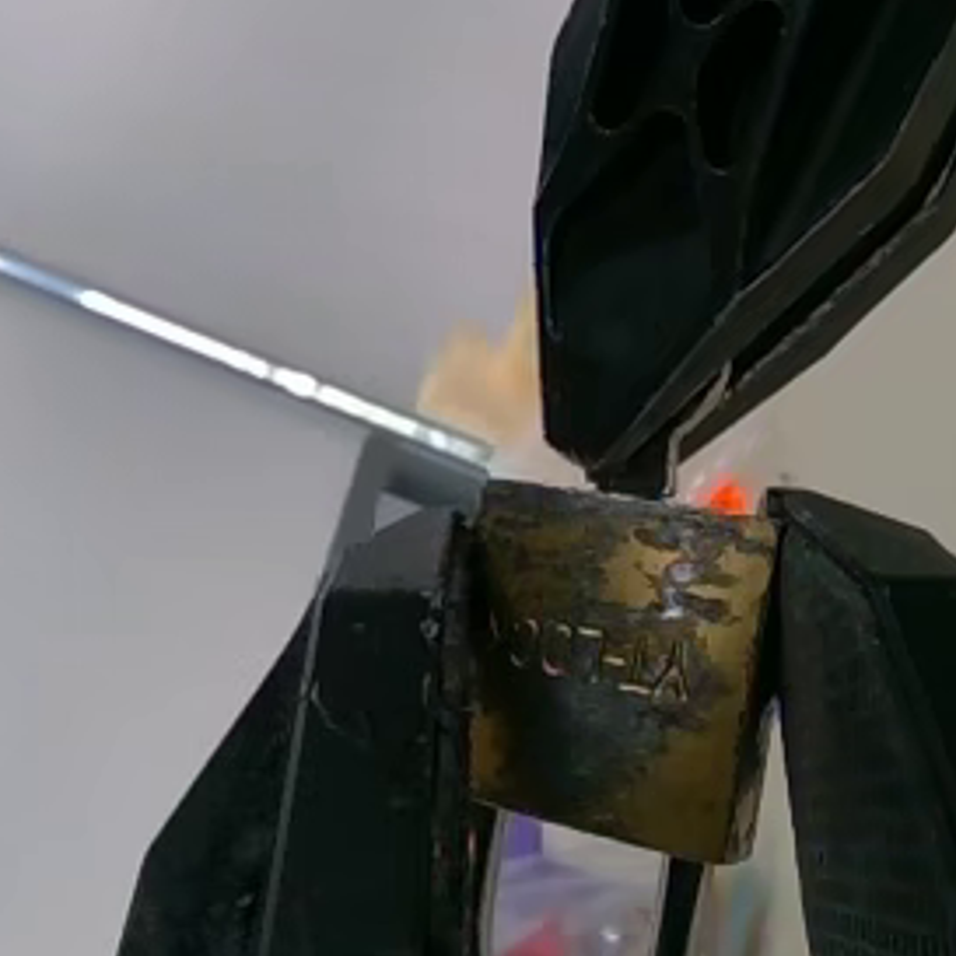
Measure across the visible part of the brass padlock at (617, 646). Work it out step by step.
Real size: about 2.6 cm
Edge pixels: (605, 840), (627, 497)
Size in pixels = sqrt((627 - 605)^2 + (840 - 497)^2) = 344 px
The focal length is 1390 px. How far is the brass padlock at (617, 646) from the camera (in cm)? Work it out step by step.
Distance from the camera = focal length * real size / size in pixels = 1390 * 2.6 / 344 = 10.5 cm
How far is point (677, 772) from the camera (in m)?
0.100
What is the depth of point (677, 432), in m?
0.107
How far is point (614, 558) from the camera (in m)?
0.098
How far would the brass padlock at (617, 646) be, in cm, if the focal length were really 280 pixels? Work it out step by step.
Distance from the camera = focal length * real size / size in pixels = 280 * 2.6 / 344 = 2.1 cm
